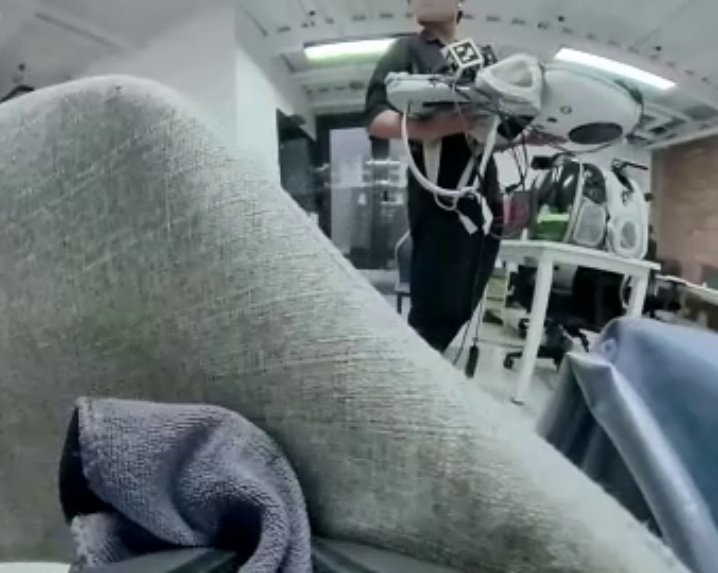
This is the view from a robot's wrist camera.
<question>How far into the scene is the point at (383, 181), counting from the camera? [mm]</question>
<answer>about 5103 millimeters</answer>
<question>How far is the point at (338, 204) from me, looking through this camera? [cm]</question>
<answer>about 525 centimeters</answer>
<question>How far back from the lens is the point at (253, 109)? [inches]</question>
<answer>about 110 inches</answer>
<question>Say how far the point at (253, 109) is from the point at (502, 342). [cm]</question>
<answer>about 293 centimeters</answer>
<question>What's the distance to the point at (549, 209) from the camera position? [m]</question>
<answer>about 1.49 meters</answer>
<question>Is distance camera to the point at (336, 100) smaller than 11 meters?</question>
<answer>yes</answer>
